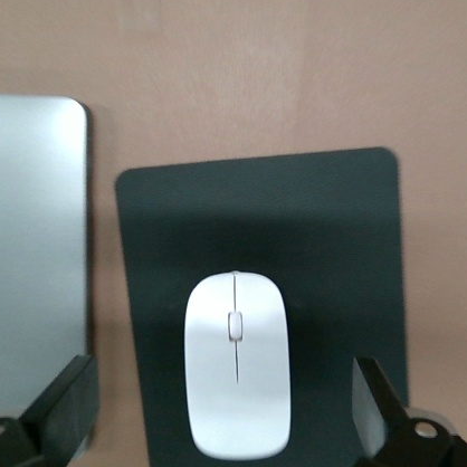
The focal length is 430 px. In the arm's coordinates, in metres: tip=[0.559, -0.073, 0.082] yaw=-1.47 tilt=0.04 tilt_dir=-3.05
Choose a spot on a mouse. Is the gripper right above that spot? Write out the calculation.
Mouse: pixel (237, 375)
Going straight down, the gripper lands at: (234, 304)
Gap right in the image ≈ 0.000 m
Gap up in the image ≈ -0.038 m
Image right, in the arm's axes = (cos(yaw), sin(yaw)) = (cos(-1.47), sin(-1.47)) = (0.101, -0.995)
Image up, in the arm's axes = (-sin(yaw), cos(yaw)) = (0.995, 0.101)
Move = gap right · image right + gap up · image up = 0.000 · (0.101, -0.995) + (-0.038) · (0.995, 0.101) = (-0.038, -0.004) m
Goal = tip + move = (0.559, -0.073) + (-0.038, -0.004) = (0.521, -0.077) m
Length of the move = √((-0.038)² + (-0.004)²) = 0.038 m
Lined up (within 0.02 m)? 0.038 ≥ 0.02, so no
